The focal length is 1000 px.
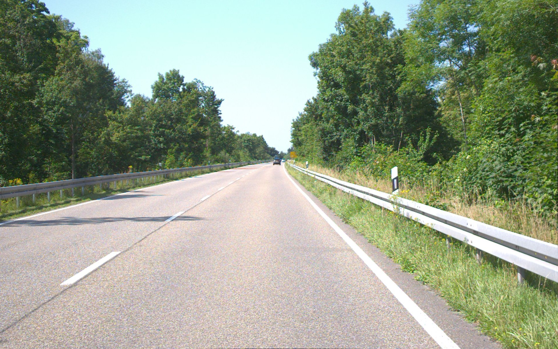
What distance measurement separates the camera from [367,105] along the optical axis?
58527mm

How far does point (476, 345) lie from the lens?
8.13 m

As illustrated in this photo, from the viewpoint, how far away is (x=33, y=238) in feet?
62.3

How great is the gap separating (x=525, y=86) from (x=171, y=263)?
10.0 meters

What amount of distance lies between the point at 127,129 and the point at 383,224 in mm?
57211

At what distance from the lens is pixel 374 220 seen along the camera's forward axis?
19428 millimetres

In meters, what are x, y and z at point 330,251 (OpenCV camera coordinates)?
(0.87, 1.31, 16.23)

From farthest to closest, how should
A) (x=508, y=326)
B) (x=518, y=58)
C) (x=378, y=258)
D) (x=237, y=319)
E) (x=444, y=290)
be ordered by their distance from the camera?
(x=518, y=58), (x=378, y=258), (x=444, y=290), (x=237, y=319), (x=508, y=326)

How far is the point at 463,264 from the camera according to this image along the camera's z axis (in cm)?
1161

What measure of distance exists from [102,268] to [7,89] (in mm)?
30638

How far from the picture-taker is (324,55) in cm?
7577

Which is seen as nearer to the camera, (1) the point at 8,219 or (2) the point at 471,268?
(2) the point at 471,268

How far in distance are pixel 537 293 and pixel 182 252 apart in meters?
7.67

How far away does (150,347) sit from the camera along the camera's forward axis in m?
8.01

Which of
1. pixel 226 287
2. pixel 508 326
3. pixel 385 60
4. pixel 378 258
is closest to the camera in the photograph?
pixel 508 326

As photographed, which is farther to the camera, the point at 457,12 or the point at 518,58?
the point at 457,12

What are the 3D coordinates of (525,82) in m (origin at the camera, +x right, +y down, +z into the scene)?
(5.28, -1.87, 21.19)

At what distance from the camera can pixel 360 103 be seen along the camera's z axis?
64.6 m

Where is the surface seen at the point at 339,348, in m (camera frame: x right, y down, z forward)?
(0.50, 1.42, 8.02)

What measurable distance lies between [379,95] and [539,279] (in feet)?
152

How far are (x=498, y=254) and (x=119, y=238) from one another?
383 inches

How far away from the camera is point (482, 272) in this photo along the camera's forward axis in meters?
10.9

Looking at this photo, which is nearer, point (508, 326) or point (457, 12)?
point (508, 326)
